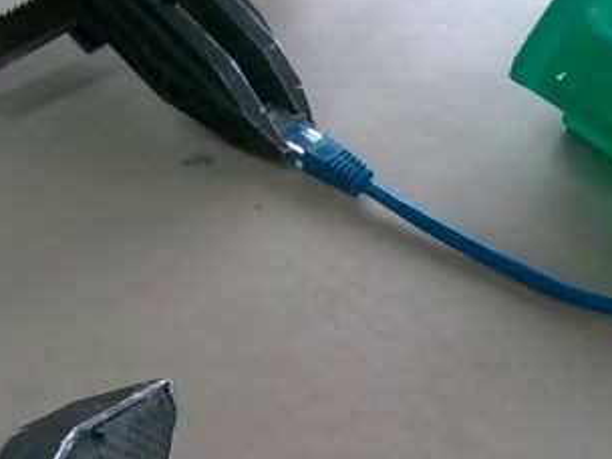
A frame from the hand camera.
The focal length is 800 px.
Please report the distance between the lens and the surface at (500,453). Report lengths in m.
I'd estimate 0.19 m.
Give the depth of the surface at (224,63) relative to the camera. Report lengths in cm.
Maybe 25 cm.
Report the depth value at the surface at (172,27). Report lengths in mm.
The camera is 248 mm from the surface at (172,27).
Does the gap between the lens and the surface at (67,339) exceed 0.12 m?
Yes
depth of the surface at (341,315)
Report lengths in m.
Roughly 0.22 m.
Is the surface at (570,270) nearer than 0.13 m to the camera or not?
No
